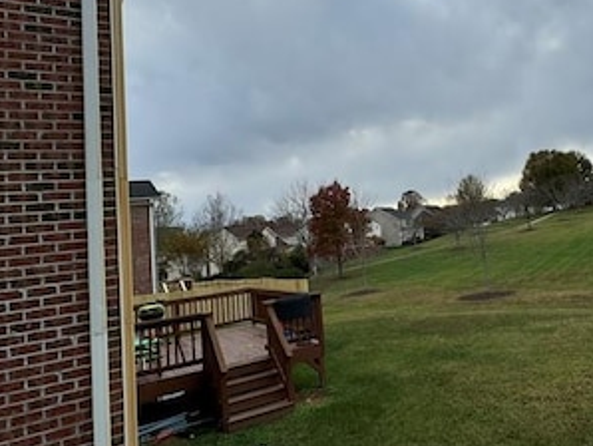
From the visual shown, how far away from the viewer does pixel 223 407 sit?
28.2ft

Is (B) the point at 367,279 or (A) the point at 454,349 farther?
(B) the point at 367,279

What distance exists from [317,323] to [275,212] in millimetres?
44720

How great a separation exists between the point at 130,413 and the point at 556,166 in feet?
215

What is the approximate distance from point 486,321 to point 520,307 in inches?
84.3

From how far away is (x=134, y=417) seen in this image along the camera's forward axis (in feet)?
14.9

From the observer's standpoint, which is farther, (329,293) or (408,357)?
(329,293)

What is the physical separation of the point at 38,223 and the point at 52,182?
316mm

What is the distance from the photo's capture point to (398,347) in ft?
39.3

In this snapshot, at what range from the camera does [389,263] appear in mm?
38548

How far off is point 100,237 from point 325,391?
251 inches

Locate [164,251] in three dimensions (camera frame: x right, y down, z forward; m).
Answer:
(-9.64, 1.95, 44.53)

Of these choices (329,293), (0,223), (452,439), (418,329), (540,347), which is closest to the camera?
(0,223)

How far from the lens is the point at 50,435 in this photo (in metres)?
4.18

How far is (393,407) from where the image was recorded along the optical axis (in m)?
7.98

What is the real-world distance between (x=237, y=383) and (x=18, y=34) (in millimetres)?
6393

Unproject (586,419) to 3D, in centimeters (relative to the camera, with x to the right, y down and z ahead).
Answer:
(364, 245, 599)

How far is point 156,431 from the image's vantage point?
29.0 feet

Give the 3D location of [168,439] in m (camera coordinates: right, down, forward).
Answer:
(-1.71, 3.15, 8.67)

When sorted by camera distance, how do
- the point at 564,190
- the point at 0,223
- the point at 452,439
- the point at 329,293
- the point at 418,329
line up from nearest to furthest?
the point at 0,223
the point at 452,439
the point at 418,329
the point at 329,293
the point at 564,190

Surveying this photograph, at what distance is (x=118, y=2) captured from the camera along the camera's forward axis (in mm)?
4654

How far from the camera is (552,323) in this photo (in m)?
11.7

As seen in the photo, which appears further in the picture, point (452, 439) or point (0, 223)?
point (452, 439)
